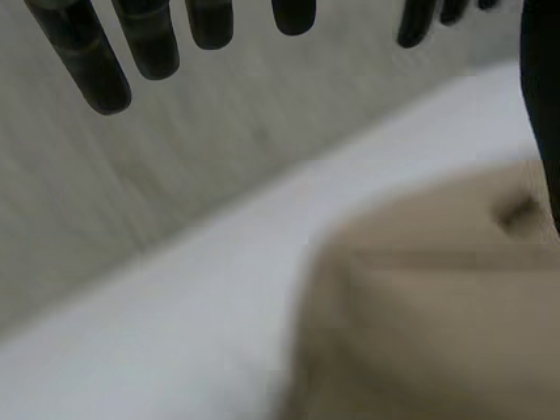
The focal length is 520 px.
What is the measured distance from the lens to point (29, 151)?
2.019ft

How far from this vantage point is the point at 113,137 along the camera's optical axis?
0.657m

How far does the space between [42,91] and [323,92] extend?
1.261 ft

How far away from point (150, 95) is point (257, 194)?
194 millimetres

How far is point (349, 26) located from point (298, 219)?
1.240ft

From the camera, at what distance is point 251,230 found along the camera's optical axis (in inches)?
24.05

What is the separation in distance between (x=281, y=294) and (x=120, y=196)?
12.65 inches

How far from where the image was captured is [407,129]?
72.6 cm

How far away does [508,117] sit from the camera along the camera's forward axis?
587mm

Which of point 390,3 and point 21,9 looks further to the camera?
point 390,3

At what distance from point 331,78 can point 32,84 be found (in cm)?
41.0

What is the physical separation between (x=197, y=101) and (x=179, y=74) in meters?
0.042

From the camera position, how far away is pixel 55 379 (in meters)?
0.466

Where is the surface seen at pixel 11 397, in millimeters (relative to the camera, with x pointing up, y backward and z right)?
(-170, -472, -243)

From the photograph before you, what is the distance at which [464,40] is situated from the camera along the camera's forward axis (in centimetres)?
91.2

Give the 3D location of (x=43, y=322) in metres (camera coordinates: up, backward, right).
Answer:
(-0.131, -0.609, -0.274)

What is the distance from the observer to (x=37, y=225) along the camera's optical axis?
626 mm

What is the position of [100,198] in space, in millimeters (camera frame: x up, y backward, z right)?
(13, -656, -223)

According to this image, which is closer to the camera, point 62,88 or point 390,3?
point 62,88

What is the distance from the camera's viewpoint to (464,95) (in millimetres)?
777
